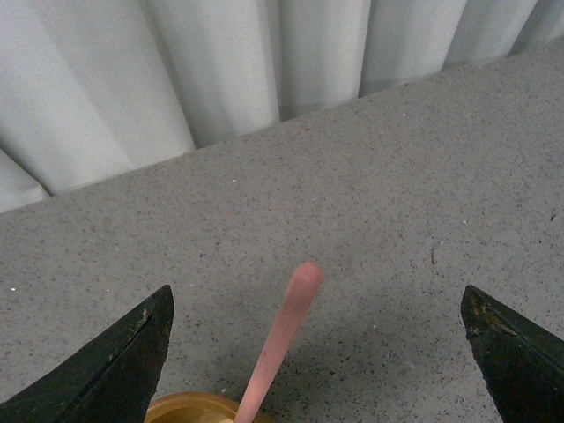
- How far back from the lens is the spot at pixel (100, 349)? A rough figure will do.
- 3 inches
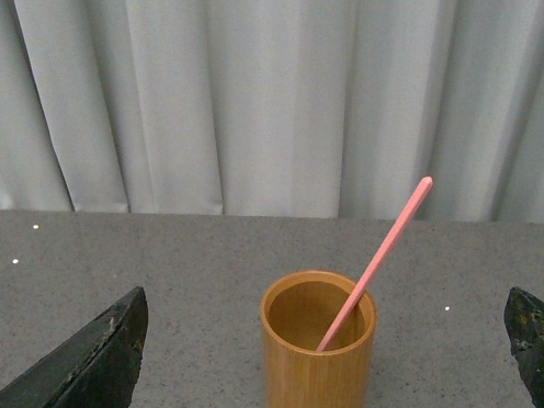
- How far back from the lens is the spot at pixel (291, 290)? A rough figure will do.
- 13 inches
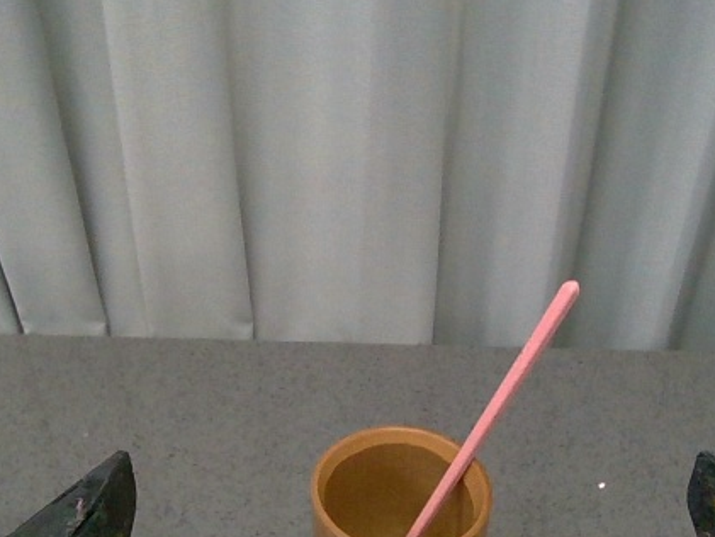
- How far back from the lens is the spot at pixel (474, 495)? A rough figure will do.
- 12 inches
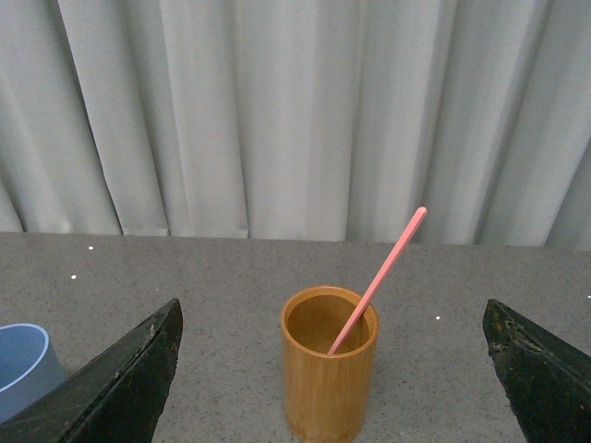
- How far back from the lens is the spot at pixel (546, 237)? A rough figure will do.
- 25 inches
